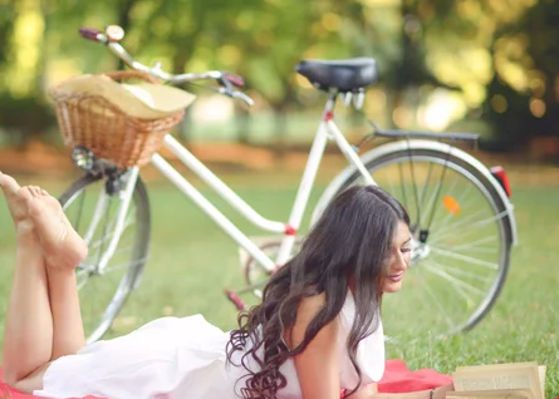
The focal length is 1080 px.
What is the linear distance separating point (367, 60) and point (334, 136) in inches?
15.7

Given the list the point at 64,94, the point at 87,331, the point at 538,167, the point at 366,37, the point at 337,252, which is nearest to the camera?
the point at 337,252

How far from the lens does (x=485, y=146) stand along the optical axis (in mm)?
23146

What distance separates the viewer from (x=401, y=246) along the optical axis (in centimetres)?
362

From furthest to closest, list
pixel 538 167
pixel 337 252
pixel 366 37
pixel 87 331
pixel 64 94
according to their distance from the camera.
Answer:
pixel 366 37 > pixel 538 167 > pixel 87 331 > pixel 64 94 > pixel 337 252

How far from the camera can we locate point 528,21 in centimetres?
2166

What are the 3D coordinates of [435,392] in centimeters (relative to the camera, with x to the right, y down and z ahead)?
(54, 67, 373)

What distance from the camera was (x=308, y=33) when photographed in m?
23.2

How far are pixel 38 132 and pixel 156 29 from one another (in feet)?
16.7

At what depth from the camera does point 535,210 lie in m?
12.6

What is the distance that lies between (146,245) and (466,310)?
5.82 feet

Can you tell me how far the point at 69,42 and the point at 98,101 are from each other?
21.0 metres

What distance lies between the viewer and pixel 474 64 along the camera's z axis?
33.6 metres

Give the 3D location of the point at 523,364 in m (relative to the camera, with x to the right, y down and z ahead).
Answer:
(0.80, 0.54, 3.56)

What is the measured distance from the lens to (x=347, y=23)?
27.2m

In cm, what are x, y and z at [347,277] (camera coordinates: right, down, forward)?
(23, 26, 360)

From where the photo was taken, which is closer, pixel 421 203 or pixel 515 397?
pixel 515 397

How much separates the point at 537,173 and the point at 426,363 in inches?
603

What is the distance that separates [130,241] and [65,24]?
615 inches

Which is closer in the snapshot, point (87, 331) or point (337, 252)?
point (337, 252)

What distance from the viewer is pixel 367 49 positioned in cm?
2716

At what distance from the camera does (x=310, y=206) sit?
13880 millimetres

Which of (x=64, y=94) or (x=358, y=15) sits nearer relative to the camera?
(x=64, y=94)
